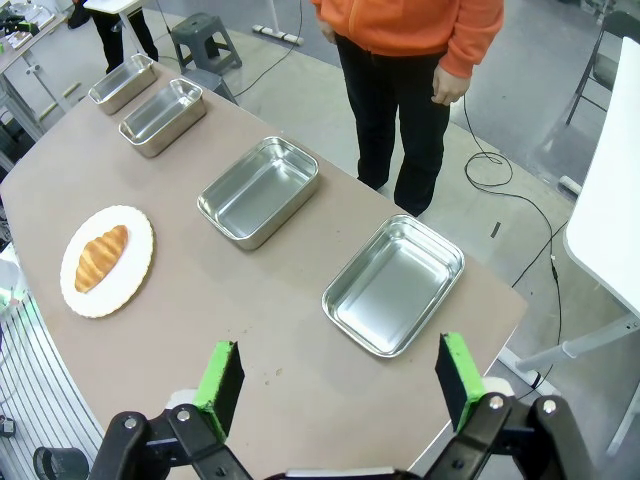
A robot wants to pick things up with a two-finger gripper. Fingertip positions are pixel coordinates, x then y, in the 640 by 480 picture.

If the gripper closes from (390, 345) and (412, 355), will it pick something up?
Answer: No

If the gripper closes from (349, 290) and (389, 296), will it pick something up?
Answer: No

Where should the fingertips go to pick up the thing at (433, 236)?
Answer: [[356, 238], [392, 255]]

